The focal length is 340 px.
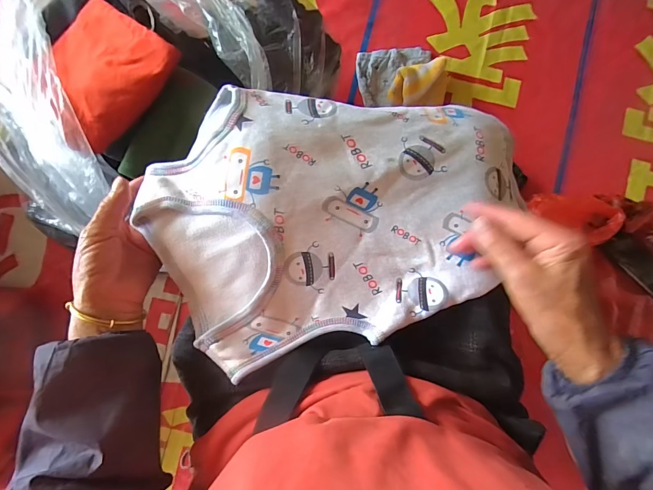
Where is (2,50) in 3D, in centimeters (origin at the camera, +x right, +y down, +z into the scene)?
(-46.2, -27.7, 48.6)

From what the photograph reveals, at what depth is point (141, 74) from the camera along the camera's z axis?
1.520 feet

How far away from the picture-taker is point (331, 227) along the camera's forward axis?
0.335 m

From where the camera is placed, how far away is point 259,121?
1.049ft

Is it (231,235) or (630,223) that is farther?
(630,223)

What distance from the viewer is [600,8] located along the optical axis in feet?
2.993

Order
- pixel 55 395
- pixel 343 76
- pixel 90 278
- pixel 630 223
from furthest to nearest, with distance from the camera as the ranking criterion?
pixel 343 76
pixel 630 223
pixel 90 278
pixel 55 395

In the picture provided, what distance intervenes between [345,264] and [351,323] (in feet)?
0.197

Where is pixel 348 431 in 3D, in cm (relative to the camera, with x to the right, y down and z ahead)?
(1.6, 13.3, 24.3)

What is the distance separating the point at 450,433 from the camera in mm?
260

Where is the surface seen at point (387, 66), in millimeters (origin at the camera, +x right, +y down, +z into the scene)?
(148, -432, 826)

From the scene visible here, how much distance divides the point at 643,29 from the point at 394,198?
1032mm

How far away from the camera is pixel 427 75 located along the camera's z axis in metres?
0.768

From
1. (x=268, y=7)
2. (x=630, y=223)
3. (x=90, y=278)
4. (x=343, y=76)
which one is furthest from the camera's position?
(x=343, y=76)

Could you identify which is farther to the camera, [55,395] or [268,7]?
[268,7]

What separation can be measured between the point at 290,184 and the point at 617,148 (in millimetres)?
927

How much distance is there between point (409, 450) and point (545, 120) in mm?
899

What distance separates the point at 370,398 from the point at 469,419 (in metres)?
0.090

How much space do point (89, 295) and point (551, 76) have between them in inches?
42.11

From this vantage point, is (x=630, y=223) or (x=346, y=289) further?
(x=630, y=223)

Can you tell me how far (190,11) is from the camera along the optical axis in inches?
21.35

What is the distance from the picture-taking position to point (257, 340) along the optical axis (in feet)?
1.100

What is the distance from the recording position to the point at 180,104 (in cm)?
51.4
